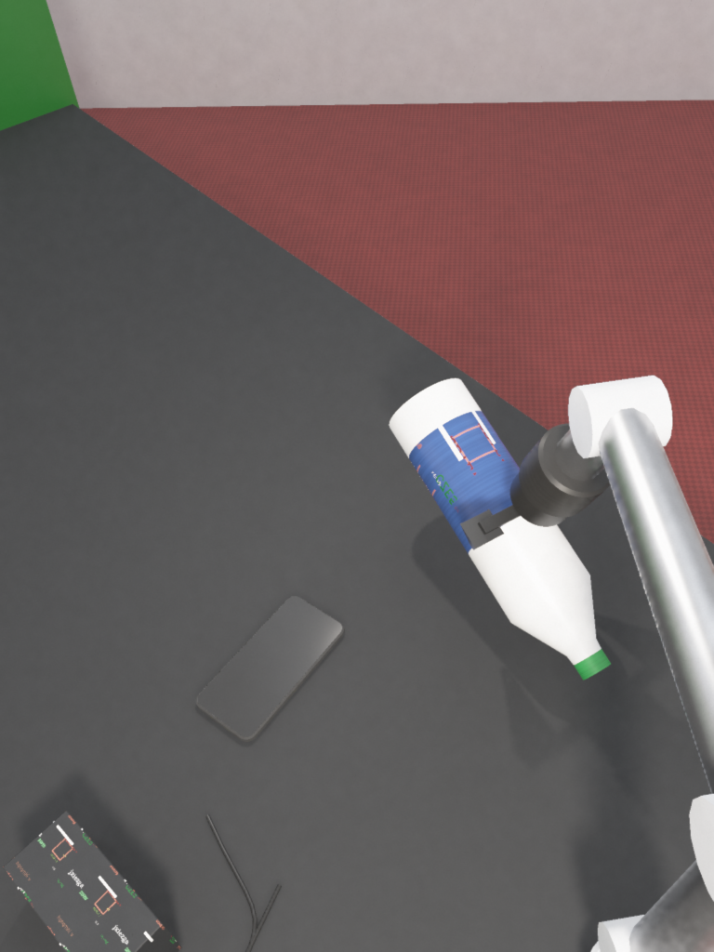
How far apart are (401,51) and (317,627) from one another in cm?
292.1

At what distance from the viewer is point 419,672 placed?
2.789ft

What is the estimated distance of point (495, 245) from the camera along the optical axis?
2.650 metres

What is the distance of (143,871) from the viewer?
2.423ft

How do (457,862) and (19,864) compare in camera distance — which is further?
(457,862)

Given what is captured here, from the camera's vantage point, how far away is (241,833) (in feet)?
2.477

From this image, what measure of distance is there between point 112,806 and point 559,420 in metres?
1.587

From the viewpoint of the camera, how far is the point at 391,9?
310.1cm

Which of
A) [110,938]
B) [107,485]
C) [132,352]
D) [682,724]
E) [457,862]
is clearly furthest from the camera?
[132,352]

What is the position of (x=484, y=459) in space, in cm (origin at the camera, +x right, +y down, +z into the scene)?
(12.3, -1.6, 81.4)

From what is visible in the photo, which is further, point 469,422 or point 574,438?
point 469,422

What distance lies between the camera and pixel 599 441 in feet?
1.972

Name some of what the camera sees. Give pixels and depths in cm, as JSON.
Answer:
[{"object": "box", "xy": [85, 894], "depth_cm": 66.3}]

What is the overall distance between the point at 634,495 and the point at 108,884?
1.637ft

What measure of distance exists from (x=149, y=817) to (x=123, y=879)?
0.102 meters

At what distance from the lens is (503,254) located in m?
2.617

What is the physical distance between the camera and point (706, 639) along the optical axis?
44.2 centimetres

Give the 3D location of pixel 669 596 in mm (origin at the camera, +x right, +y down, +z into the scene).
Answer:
(174, 67, 472)
